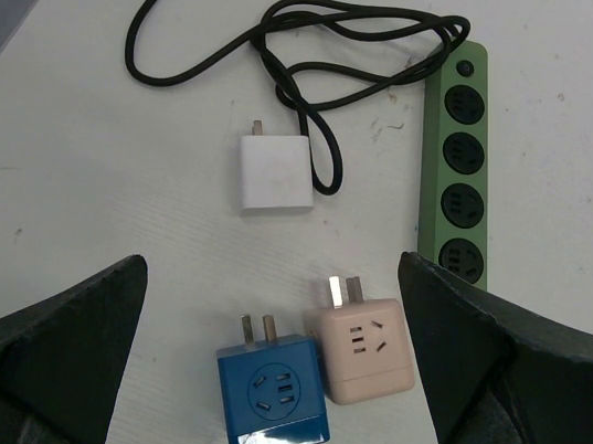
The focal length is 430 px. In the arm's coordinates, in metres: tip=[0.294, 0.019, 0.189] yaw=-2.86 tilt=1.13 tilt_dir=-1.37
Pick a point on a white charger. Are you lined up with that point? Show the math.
White charger: pixel (276, 172)
Where the gripper would land if lowered straight down: (241, 288)
Offset right in the picture ≈ 0.020 m
Offset up in the picture ≈ 0.082 m
Picture right, in the arm's axes = (cos(yaw), sin(yaw)) = (cos(-2.86), sin(-2.86)) = (-0.961, -0.278)
Picture up, in the arm's axes = (-sin(yaw), cos(yaw)) = (0.278, -0.961)
Move = offset right · picture right + offset up · picture up = 0.020 · (-0.961, -0.278) + 0.082 · (0.278, -0.961) = (0.004, -0.084) m
New position = tip + move = (0.294, 0.019) + (0.004, -0.084) = (0.298, -0.065) m
Distance to move = √(0.004² + (-0.084)²) = 0.084 m
Lined up (within 0.02 m)? 0.084 ≥ 0.02, so no
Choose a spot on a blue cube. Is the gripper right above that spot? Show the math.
Blue cube: pixel (272, 395)
Where the gripper would land if lowered straight down: (241, 288)
Offset right in the picture ≈ 0.015 m
Offset up in the picture ≈ -0.063 m
Picture right, in the arm's axes = (cos(yaw), sin(yaw)) = (cos(-2.86), sin(-2.86)) = (-0.961, -0.278)
Picture up, in the arm's axes = (-sin(yaw), cos(yaw)) = (0.278, -0.961)
Move = offset right · picture right + offset up · picture up = 0.015 · (-0.961, -0.278) + (-0.063) · (0.278, -0.961) = (-0.032, 0.056) m
New position = tip + move = (0.294, 0.019) + (-0.032, 0.056) = (0.262, 0.075) m
Distance to move = √((-0.032)² + 0.056²) = 0.064 m
Lined up (within 0.02 m)? 0.064 ≥ 0.02, so no
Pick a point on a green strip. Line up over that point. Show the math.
Green strip: pixel (456, 186)
Where the gripper would land if lowered straight down: (241, 288)
Offset right in the picture ≈ 0.164 m
Offset up in the picture ≈ 0.080 m
Picture right, in the arm's axes = (cos(yaw), sin(yaw)) = (cos(-2.86), sin(-2.86)) = (-0.961, -0.278)
Picture up, in the arm's axes = (-sin(yaw), cos(yaw)) = (0.278, -0.961)
Move = offset right · picture right + offset up · picture up = 0.164 · (-0.961, -0.278) + 0.080 · (0.278, -0.961) = (-0.135, -0.122) m
New position = tip + move = (0.294, 0.019) + (-0.135, -0.122) = (0.159, -0.103) m
Distance to move = √((-0.135)² + (-0.122)²) = 0.182 m
Already lined up (within 0.02 m)? 0.182 ≥ 0.02, so no
